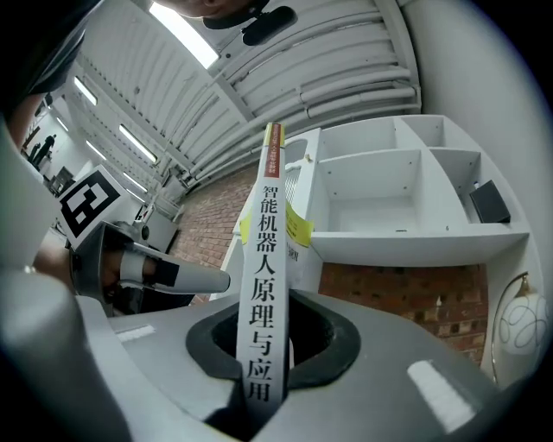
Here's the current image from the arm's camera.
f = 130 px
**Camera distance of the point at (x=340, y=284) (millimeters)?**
485 mm

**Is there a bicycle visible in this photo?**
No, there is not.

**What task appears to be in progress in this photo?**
Handling a book with a gripper, possibly to shelve it

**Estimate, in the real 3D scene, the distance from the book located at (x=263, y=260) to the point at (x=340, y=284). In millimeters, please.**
541 mm

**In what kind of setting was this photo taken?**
An indoor room with brick walls

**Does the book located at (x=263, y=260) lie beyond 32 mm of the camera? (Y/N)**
Y

